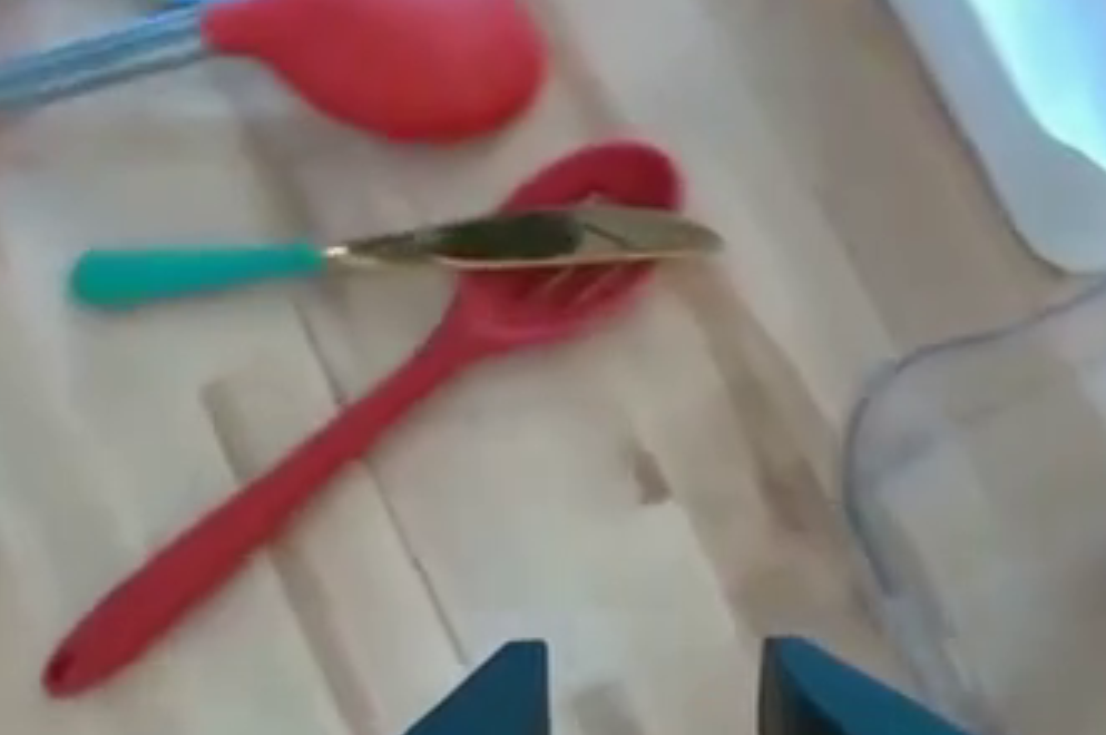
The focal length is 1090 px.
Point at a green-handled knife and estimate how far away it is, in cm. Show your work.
Position in the image: (579, 235)
Edge pixels: (71, 283), (699, 224)
Size in pixels = sqrt((699 - 71)^2 + (283 - 224)^2) = 631 px
Actual size: about 22.3 cm
Depth = focal length * actual size / size in pixels = 1090 * 22.3 / 631 = 38.5 cm
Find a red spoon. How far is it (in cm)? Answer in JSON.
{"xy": [519, 312], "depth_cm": 35.8}
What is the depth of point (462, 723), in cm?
8.5
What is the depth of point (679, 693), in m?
0.349
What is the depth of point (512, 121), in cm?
38.1
